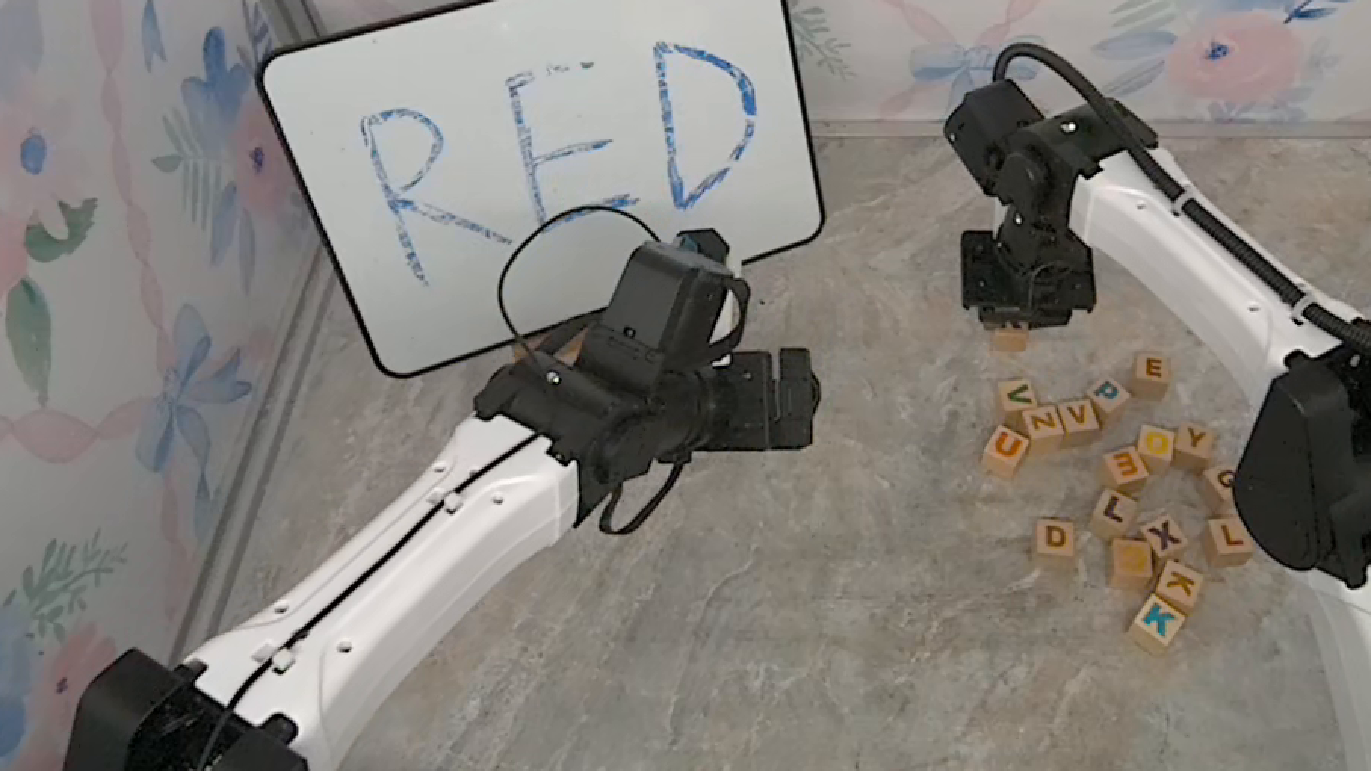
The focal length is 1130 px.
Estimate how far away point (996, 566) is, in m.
0.93
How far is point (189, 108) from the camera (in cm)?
97.4
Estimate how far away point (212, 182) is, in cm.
102.1
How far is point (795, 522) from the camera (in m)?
0.95
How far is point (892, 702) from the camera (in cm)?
85.9
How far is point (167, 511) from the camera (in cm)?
93.9
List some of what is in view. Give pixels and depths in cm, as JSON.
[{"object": "wooden letter block D", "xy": [1054, 534], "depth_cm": 91.5}, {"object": "wooden letter block U", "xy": [1004, 452], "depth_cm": 96.1}, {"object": "wooden letter block K", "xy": [1158, 622], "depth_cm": 87.2}]
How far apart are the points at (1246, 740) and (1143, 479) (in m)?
0.21
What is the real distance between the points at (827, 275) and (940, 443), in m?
0.21
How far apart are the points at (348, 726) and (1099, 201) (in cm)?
48.2
